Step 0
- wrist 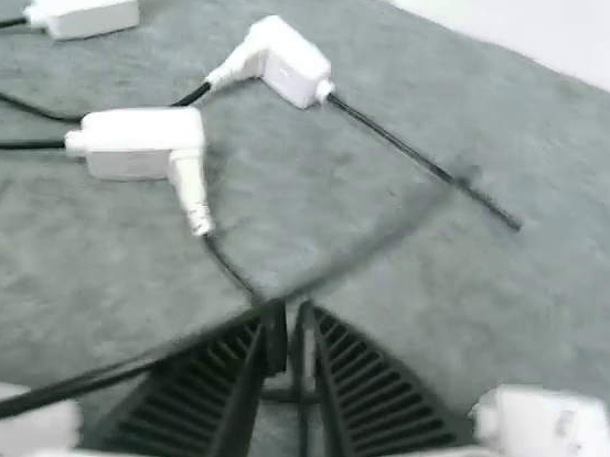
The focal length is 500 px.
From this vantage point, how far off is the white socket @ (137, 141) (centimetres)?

I'd say 21.5 cm.

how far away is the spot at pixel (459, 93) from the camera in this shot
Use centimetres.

I'd estimate 34.3 cm.

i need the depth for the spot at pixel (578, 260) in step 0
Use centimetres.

I'd say 27.7 cm.

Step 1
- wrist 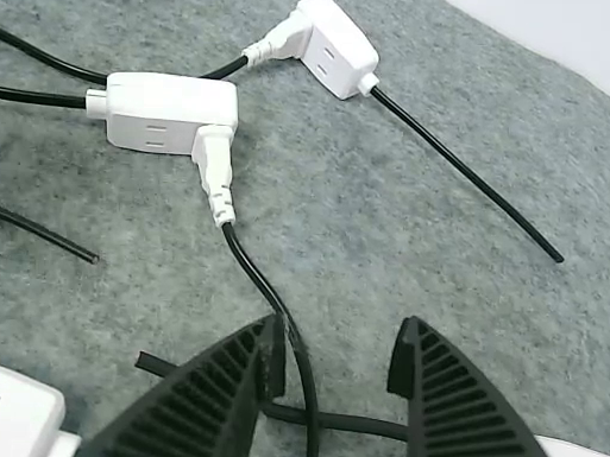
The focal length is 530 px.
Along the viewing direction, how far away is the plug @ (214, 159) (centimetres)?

Around 21.1 cm.

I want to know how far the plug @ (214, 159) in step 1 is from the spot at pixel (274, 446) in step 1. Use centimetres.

About 10.7 cm, straight-line.

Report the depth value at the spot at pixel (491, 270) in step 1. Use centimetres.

25.4 cm, roughly.

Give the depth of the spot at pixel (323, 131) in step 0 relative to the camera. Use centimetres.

Around 28.6 cm.

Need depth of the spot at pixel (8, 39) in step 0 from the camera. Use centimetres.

The camera is 26.4 cm from the spot at pixel (8, 39) in step 0.

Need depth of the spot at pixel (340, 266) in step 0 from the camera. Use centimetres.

23.5 cm, roughly.

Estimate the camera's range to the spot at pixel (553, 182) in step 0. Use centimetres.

Approximately 31.2 cm.

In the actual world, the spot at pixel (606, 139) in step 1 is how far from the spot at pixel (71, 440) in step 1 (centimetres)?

They're about 35.7 cm apart.

